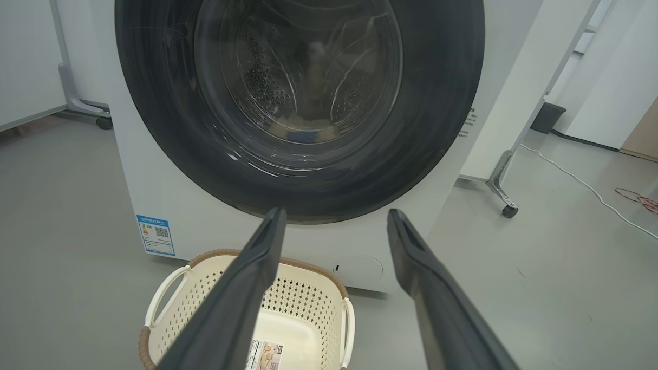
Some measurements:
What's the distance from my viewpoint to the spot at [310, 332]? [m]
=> 0.524 m
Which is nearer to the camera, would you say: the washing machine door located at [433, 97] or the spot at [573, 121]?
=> the washing machine door located at [433, 97]
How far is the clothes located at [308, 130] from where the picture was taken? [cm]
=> 44.9 cm
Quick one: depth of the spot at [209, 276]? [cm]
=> 48.8 cm
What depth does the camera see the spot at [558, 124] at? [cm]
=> 289.0 cm
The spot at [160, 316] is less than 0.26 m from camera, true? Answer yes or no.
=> no
